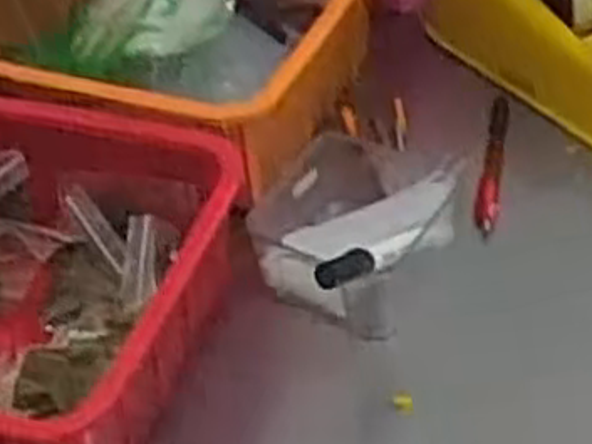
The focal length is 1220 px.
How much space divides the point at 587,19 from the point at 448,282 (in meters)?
0.209

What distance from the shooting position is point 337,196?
785 mm

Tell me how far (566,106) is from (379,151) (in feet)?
0.468

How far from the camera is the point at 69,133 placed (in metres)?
0.759

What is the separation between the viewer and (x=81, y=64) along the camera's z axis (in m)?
0.861

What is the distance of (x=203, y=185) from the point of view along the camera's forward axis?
736 mm

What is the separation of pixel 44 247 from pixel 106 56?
14.6cm

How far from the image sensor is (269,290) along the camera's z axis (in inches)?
28.85

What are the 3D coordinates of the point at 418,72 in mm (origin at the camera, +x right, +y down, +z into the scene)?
(100, -122, 1005)

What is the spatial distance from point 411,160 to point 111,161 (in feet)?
0.615

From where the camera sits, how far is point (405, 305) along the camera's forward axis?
741 millimetres

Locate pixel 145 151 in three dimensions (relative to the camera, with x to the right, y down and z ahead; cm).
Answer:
(-9.2, -4.3, 74.4)

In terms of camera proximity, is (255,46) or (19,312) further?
(255,46)

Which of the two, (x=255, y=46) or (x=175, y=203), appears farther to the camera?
(x=255, y=46)

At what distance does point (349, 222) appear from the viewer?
30.36 inches

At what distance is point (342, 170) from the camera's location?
30.52 inches

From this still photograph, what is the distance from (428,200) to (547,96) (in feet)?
0.439

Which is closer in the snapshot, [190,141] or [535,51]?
[190,141]

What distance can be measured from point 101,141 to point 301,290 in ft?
0.504

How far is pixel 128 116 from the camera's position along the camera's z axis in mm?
748

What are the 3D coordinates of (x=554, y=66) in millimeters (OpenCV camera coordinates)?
(169, -102, 812)
